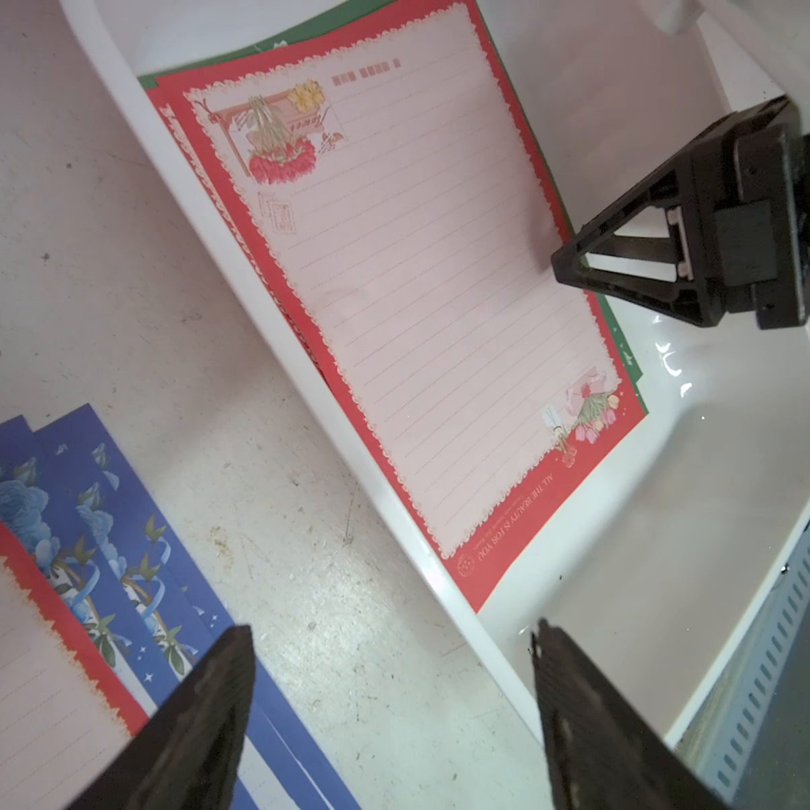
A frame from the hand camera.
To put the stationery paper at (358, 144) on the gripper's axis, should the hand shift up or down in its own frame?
Up

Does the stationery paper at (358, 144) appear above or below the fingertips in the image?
Above

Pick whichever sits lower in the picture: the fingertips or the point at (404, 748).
The point at (404, 748)

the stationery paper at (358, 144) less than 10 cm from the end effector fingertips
No

